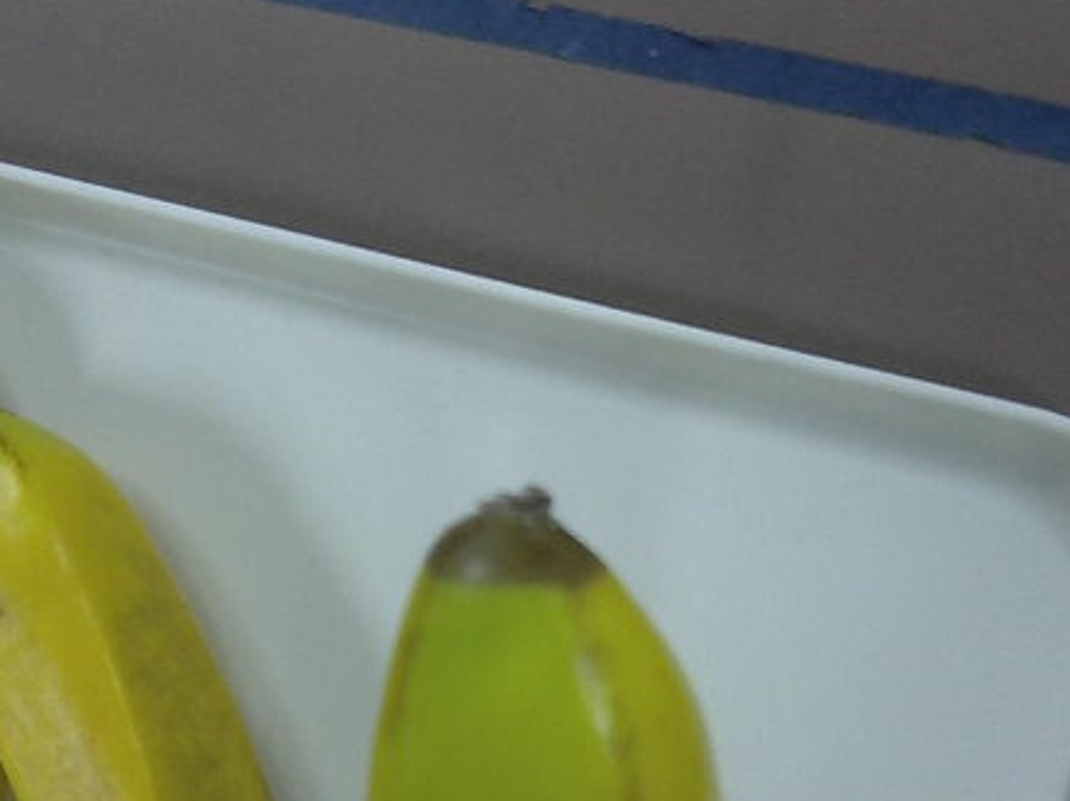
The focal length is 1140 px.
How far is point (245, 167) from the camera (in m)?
0.23
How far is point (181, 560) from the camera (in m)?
0.23
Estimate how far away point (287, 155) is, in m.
0.23
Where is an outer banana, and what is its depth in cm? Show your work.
Pixel: (111, 711)
Opposite edges: (13, 783), (241, 716)
Size in pixels = √((241 − 13)² + (783 − 716)²) = 238 px
Actual size ≈ 4.1 cm
Distance = focal length × actual size / size in pixels = 1140 × 4.1 / 238 = 19.6 cm
